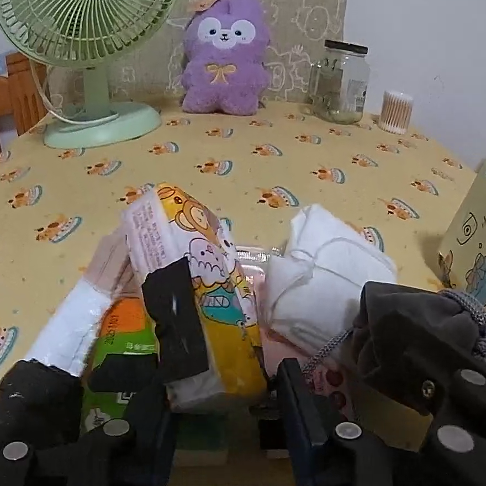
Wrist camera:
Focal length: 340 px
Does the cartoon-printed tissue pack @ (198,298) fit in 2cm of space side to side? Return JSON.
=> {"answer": false}
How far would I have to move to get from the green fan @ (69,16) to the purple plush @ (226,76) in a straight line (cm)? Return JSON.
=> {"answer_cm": 26.0}
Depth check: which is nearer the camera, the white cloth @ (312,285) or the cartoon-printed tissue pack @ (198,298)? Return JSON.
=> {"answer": "cartoon-printed tissue pack"}
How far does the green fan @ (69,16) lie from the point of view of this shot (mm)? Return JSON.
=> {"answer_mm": 238}
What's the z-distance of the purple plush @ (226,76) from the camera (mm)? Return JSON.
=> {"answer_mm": 443}
